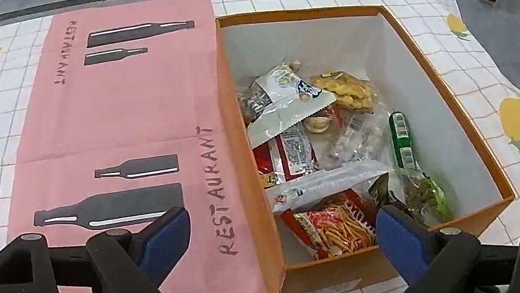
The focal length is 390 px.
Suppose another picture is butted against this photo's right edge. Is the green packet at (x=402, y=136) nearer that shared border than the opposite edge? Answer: yes
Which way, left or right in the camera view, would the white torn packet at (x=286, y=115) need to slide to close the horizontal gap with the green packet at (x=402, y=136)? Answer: right
